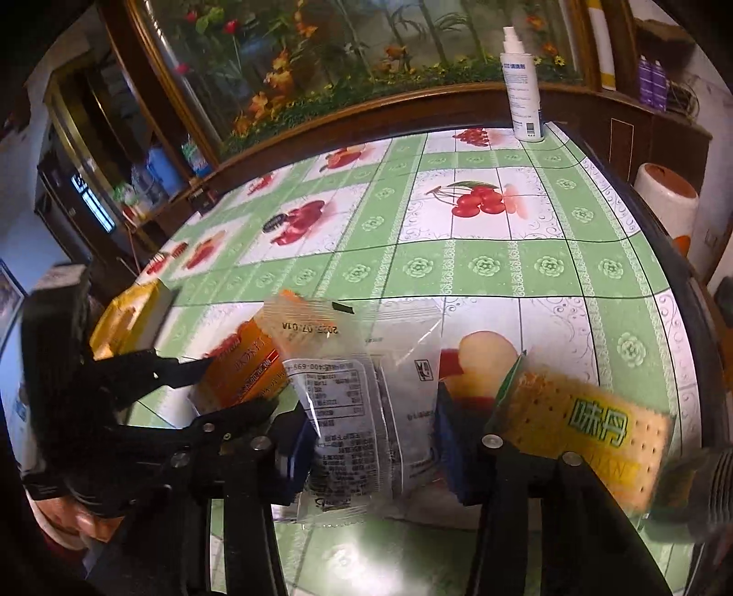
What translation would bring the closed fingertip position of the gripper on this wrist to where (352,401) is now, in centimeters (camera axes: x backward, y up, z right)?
(3.1, 0.6, -0.9)

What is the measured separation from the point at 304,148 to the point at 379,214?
1.056m

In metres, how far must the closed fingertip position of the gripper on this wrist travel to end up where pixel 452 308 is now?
0.077

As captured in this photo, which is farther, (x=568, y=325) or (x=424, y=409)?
(x=568, y=325)

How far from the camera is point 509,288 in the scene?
16.8 centimetres

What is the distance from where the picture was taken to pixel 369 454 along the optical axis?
0.095 m

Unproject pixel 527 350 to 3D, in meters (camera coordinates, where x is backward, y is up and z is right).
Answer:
(-0.140, -0.019, 0.085)

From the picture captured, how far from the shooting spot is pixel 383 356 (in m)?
0.110

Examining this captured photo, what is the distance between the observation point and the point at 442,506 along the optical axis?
0.348 feet

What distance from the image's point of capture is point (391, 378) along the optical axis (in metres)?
0.106

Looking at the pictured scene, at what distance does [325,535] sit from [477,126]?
524 millimetres

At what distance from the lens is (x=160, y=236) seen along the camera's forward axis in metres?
1.670

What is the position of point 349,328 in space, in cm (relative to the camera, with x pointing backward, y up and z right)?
(-11.2, -0.5, -1.0)

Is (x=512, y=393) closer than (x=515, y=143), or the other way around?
(x=512, y=393)

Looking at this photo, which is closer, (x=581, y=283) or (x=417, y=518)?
(x=417, y=518)

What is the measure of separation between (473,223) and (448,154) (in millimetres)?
164

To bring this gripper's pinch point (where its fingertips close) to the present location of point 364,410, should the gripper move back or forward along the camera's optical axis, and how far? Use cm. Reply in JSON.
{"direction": "back", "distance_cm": 3.1}

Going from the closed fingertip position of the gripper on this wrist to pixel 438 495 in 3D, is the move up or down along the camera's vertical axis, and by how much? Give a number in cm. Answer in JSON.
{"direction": "down", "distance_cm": 4.7}

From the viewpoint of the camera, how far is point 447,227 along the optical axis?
0.222 meters

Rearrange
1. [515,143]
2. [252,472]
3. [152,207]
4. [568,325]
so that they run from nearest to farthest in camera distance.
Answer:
[252,472], [568,325], [515,143], [152,207]

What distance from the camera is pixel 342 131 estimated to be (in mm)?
967

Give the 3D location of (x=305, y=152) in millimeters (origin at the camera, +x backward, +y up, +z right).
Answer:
(-1069, 720, -303)

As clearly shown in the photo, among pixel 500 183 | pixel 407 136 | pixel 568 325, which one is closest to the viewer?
pixel 568 325

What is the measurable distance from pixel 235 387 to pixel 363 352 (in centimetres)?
11.2

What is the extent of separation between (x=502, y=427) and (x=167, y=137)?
6.048 ft

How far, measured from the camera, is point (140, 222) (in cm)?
140.0

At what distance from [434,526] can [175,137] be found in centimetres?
186.3
